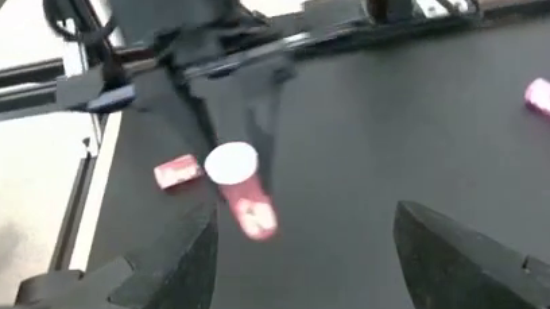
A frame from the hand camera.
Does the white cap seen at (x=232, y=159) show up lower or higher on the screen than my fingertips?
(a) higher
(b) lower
a
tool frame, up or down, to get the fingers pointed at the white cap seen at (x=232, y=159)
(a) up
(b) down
b
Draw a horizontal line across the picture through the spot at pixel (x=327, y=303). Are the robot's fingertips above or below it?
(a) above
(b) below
a
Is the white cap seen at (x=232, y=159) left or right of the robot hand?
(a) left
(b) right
a
